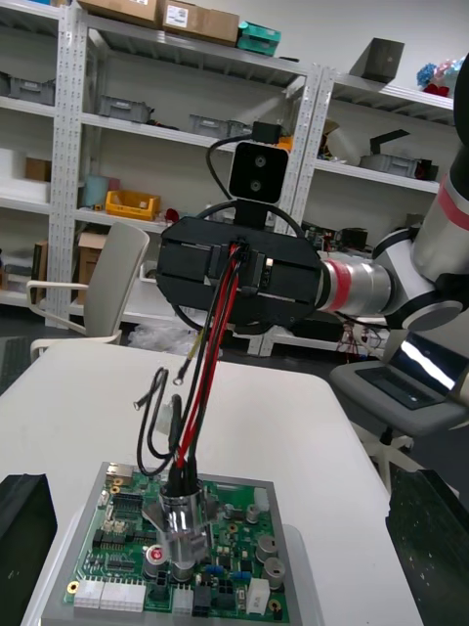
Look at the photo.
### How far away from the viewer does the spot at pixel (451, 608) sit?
0.08 meters.

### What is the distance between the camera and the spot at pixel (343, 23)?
2.51 meters.

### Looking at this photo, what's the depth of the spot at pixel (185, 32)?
2.13 meters.

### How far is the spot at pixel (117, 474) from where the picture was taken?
0.39 meters.

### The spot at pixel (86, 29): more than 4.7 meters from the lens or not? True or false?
False.

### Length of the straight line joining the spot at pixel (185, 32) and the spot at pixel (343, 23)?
1.13 meters.

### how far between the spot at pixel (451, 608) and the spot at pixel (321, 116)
2.76 meters.

